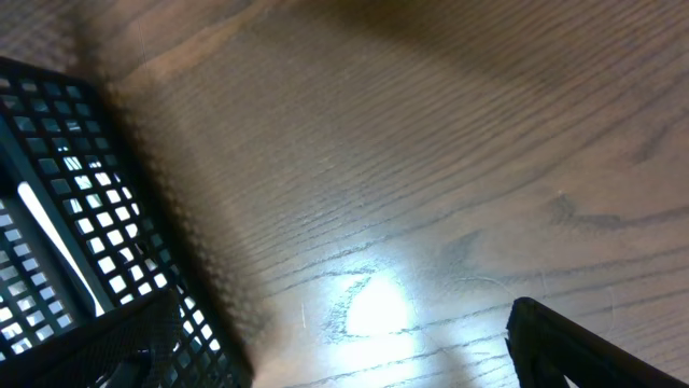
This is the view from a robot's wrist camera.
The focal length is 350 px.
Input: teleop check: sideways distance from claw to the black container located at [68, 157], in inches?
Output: 6.1 in left, roughly.
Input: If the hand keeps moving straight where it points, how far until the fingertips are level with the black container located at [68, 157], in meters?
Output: I'd say 0.113 m.
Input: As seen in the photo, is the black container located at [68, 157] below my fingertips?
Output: No.
